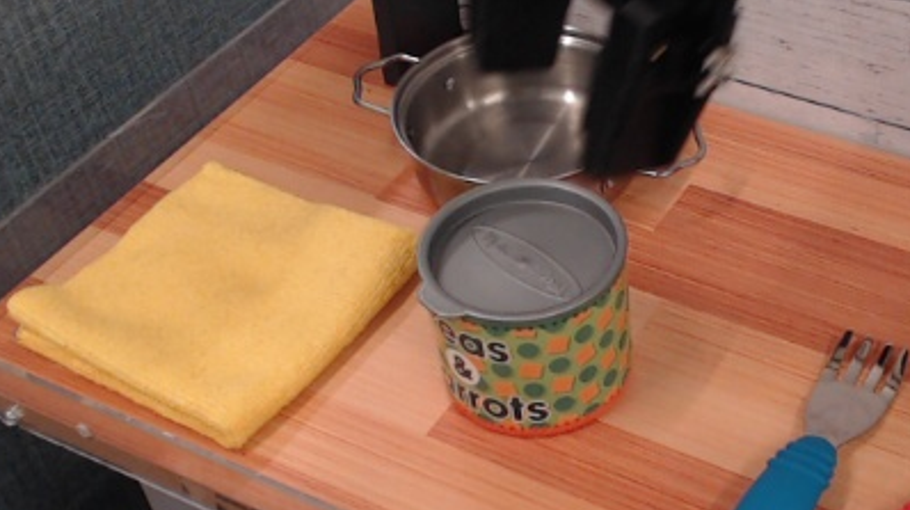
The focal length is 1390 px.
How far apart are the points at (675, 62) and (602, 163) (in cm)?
3.3
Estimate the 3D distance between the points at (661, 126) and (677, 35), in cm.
3.5
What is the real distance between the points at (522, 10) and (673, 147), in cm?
6.1
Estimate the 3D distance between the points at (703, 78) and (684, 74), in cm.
0.5
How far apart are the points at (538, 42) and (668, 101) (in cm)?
5.9
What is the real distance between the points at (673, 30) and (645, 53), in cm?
0.8
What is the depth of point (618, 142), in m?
0.335
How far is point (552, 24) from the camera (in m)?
0.384
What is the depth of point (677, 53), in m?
0.320
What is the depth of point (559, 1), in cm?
38.0
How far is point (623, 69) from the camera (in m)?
0.323
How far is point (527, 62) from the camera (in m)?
0.387
